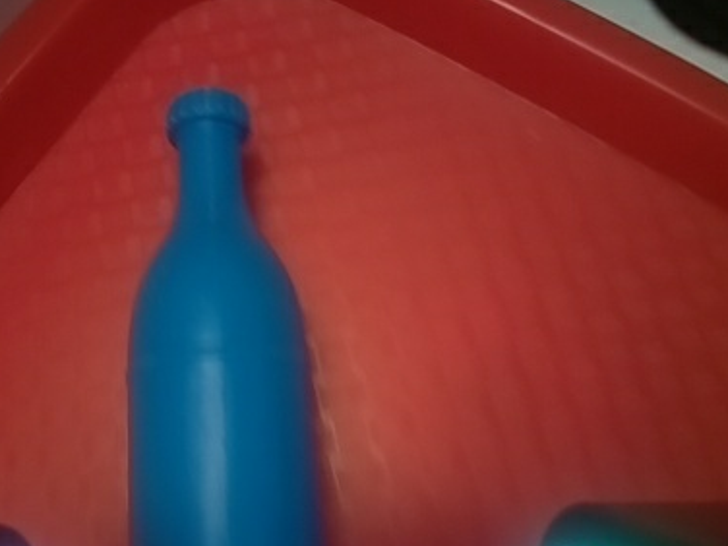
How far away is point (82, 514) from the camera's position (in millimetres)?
116

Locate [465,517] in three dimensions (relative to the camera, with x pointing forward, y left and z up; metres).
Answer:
(0.123, -0.020, -0.047)

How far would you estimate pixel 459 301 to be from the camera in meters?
0.138

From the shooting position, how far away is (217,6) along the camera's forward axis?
0.526ft

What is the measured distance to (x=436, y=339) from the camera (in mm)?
135

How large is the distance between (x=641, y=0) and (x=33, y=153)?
15.5 centimetres

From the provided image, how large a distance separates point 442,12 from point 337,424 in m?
0.097

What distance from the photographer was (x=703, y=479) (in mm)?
130

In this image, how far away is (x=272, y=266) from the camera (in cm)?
12.0

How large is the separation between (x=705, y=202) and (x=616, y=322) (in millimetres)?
37

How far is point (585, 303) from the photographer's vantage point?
141 mm

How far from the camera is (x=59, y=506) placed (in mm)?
116

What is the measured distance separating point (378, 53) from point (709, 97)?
72 mm

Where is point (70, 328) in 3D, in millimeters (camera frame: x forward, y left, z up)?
(129, 62, -11)

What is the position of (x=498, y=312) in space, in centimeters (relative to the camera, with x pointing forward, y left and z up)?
(13.8, -2.8, -0.8)

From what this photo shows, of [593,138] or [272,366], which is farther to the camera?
[593,138]

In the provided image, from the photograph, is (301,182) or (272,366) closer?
(272,366)

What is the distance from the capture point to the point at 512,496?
0.125 metres

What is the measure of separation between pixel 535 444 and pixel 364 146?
0.074m

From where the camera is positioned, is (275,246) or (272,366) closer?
(272,366)

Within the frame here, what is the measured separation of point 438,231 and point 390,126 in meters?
0.028
